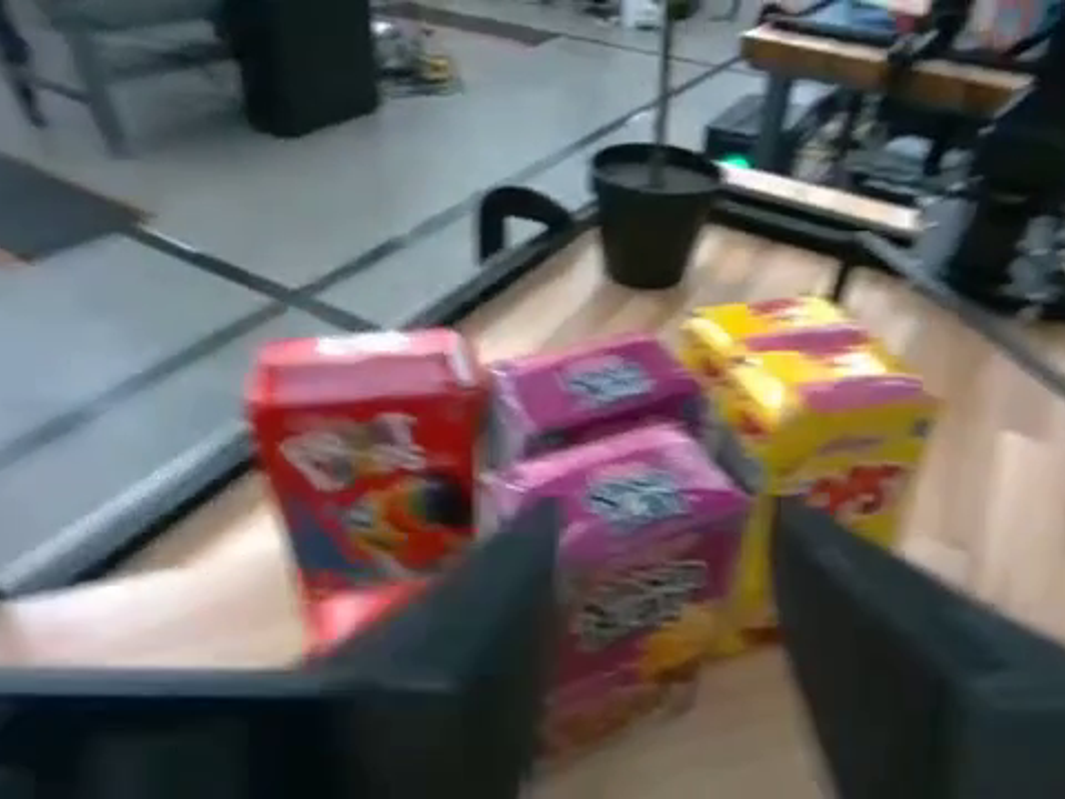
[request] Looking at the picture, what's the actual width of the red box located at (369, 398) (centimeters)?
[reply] Something like 8 centimeters.
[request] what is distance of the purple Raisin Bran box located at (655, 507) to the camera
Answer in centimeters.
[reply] 21 centimeters from the camera.
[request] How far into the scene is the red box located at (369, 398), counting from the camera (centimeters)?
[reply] Around 25 centimeters.
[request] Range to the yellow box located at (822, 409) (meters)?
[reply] The yellow box located at (822, 409) sits about 0.25 meters away.
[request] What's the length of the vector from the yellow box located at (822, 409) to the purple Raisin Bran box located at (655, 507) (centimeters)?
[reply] Around 8 centimeters, point to point.
